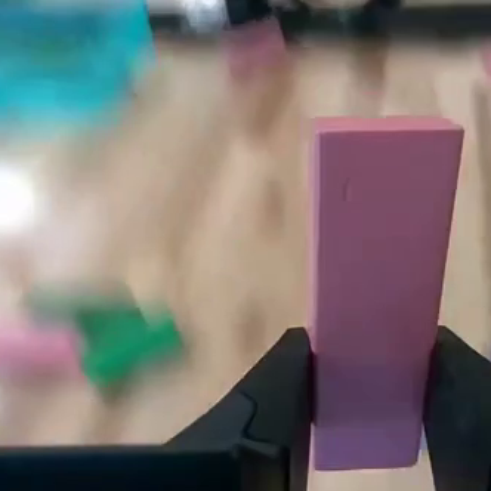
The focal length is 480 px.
<question>Do you know how wide the pink block at (385, 160) is, in centimetres?</question>
<answer>2.3 centimetres</answer>
<question>please estimate depth for the pink block at (385, 160)
a. 7.6 centimetres
b. 3.6 centimetres</question>
<answer>a</answer>
